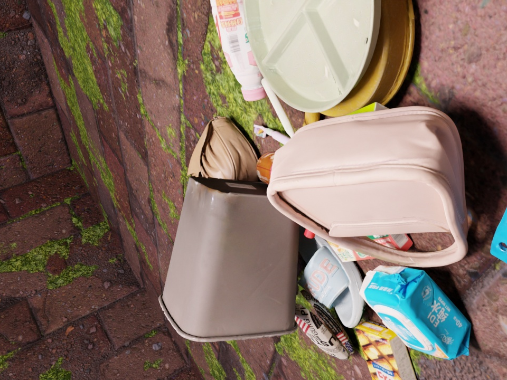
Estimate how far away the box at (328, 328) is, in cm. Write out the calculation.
Endpoints: (296, 305), (348, 357)
Actual size ≈ 13.1 cm
Size in pixels = √((348 - 296)² + (357 - 305)²) = 74 px
Focal length ≈ 480 px
Distance from the camera = focal length · actual size / size in pixels = 480 · 13.1 / 74 = 85.0 cm
